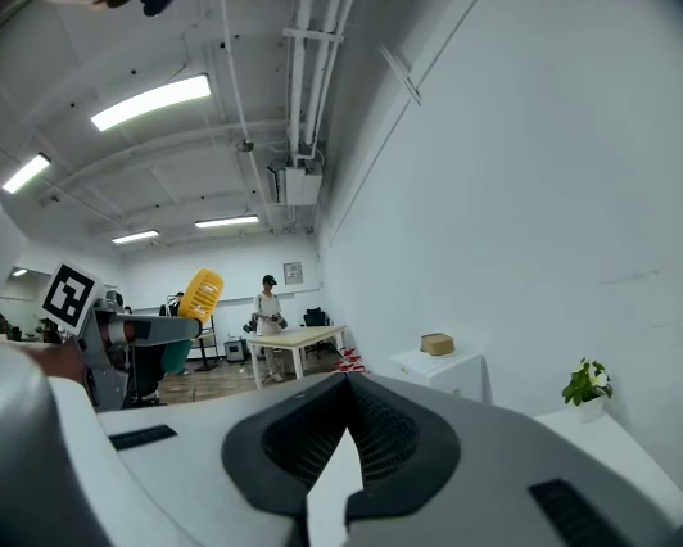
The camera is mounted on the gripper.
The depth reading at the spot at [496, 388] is 0.57 m.
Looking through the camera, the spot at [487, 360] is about 0.63 m away.
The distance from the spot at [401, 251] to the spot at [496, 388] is 0.92 m.
